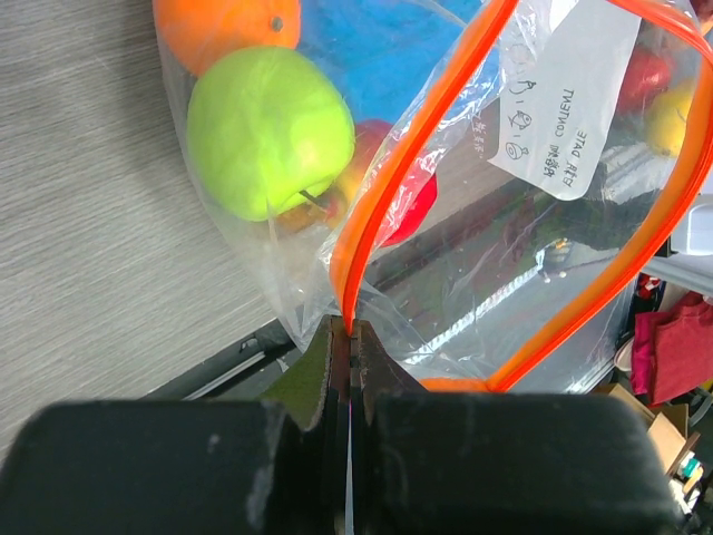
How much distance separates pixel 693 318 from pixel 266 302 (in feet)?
2.852

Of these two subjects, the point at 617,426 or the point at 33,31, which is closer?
the point at 617,426

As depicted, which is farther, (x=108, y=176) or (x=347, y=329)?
(x=108, y=176)

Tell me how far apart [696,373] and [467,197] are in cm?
79.9

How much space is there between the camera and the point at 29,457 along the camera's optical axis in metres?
0.031

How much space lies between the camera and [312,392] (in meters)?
0.082

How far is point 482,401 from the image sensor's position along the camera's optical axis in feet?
0.114

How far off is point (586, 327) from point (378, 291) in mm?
562

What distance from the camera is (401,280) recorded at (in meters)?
0.463

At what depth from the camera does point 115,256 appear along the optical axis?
0.287 meters

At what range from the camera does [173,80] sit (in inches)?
10.02

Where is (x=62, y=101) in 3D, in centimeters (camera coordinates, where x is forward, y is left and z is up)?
(23.9, 16.3, 9.3)

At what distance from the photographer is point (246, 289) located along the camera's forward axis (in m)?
0.357

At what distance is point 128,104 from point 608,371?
3.591 ft

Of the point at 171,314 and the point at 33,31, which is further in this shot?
the point at 171,314

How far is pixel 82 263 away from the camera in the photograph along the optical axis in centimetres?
27.8

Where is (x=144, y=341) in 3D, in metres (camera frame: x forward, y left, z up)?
(0.322, 0.158, -0.053)
